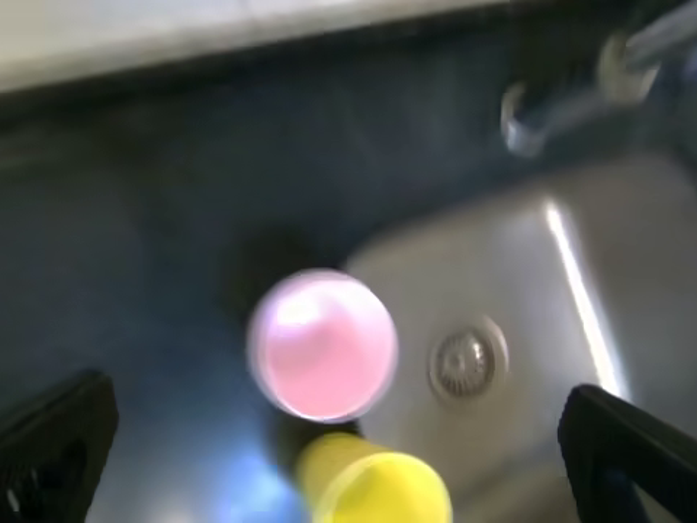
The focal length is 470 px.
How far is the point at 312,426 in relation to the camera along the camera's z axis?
31.3 centimetres

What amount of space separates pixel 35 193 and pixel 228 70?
0.135 meters

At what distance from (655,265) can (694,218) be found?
7.7 cm

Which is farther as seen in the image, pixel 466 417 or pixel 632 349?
pixel 632 349

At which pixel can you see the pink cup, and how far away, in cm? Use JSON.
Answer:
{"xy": [321, 346], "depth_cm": 25.9}

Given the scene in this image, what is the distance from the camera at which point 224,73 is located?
0.290 m

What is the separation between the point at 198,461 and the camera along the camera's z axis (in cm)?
28.3

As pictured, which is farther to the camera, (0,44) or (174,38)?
(174,38)

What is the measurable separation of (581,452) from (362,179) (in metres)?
0.268

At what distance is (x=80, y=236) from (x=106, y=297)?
0.039m

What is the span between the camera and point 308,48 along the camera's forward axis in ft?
0.957

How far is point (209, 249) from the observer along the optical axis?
0.296 metres

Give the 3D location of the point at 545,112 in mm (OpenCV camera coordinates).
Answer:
(147, -112, 364)

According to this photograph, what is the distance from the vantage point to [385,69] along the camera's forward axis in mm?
352

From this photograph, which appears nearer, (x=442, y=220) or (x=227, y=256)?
(x=227, y=256)

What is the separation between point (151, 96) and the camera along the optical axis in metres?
0.282

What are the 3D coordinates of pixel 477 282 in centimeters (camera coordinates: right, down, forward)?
(10.1, 1.7, 38.0)

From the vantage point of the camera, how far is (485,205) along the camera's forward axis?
38.6 centimetres
